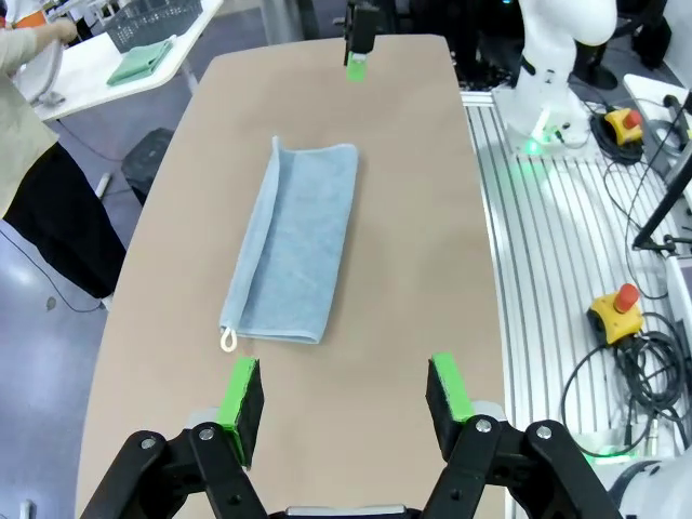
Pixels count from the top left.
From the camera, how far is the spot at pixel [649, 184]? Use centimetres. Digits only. 71.5
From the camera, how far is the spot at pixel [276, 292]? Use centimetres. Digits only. 54.5
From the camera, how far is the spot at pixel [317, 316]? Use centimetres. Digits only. 52.0
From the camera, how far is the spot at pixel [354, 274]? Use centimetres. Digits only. 54.4
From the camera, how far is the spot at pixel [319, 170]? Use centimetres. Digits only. 64.3
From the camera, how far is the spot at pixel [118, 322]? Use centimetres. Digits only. 55.4
